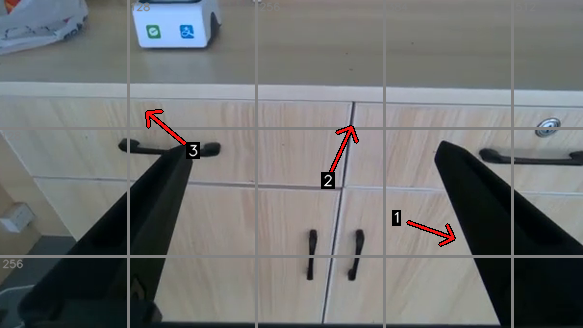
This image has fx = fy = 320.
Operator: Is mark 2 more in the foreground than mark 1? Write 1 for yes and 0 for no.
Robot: 1
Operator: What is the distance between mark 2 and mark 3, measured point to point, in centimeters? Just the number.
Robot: 23.8
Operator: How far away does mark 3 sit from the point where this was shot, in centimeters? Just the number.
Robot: 36.3
